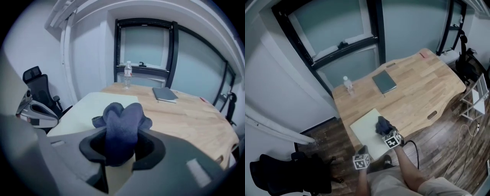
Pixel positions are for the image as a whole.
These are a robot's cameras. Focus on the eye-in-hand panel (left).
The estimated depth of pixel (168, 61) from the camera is 668 millimeters.
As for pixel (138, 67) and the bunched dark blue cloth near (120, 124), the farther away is pixel (138, 67).
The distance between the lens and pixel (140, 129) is 86 millimeters.
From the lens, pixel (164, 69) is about 755 millimeters away.
